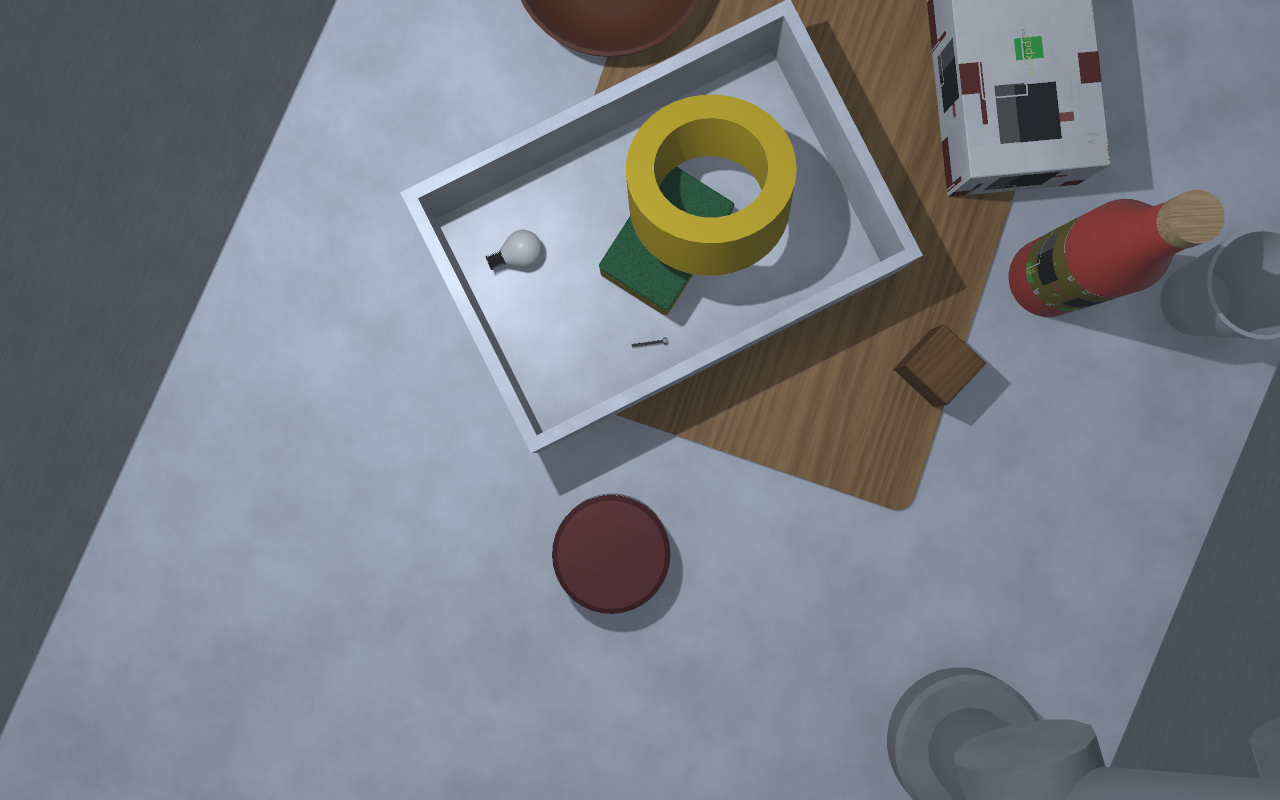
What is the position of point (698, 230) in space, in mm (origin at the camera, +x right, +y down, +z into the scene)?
(38, -111, 751)

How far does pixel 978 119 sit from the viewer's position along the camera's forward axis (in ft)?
2.643

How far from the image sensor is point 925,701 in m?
0.819

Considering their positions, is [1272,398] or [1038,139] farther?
[1272,398]

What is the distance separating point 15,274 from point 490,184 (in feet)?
3.418

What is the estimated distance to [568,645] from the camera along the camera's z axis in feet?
2.805

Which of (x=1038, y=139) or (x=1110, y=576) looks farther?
(x=1110, y=576)

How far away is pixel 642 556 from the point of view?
2.699 feet

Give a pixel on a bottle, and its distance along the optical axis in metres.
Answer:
(1110, 252), 0.705 metres

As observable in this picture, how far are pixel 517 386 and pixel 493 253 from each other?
10.1cm

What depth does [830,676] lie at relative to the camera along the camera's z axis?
33.64 inches

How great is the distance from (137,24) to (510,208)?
101.1 cm

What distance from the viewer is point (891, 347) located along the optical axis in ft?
2.826

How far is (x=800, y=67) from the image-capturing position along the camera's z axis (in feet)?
2.680

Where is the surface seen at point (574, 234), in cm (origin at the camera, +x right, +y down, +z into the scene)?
(-4.9, -12.4, 86.1)

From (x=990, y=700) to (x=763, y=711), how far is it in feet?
0.532

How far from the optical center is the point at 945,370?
820 mm

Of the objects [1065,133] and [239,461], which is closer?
[1065,133]
